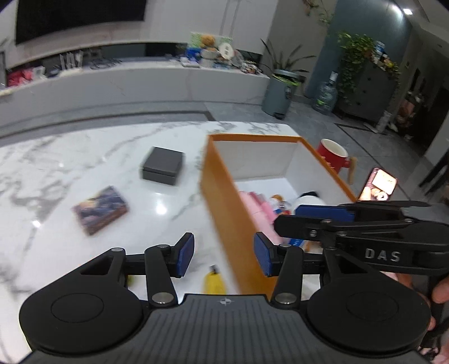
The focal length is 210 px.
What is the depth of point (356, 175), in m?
1.431
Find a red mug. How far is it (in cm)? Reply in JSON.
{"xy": [334, 155], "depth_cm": 47.2}
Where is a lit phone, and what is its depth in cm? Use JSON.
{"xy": [377, 186], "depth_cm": 34.4}
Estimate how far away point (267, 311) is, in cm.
5.3
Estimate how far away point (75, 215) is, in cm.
30.1
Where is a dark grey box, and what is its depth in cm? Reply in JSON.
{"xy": [163, 166], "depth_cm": 39.0}
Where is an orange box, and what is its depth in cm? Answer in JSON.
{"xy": [224, 196], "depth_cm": 29.8}
